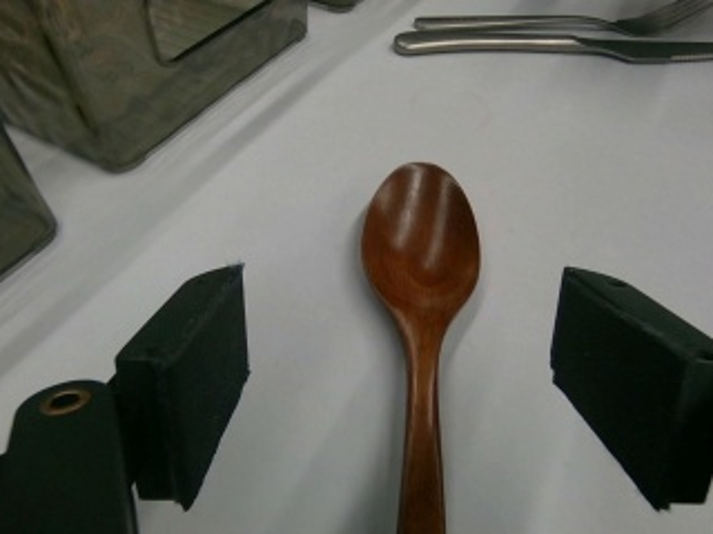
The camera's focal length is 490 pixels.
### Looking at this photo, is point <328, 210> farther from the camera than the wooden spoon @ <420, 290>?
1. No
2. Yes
2

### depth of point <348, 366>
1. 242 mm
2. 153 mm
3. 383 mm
2

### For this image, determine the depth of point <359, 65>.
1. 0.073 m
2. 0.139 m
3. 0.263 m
3

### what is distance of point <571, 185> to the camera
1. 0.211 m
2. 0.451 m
1

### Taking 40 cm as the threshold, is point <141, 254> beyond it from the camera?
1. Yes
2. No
2

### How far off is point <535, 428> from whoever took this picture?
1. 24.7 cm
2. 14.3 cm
2

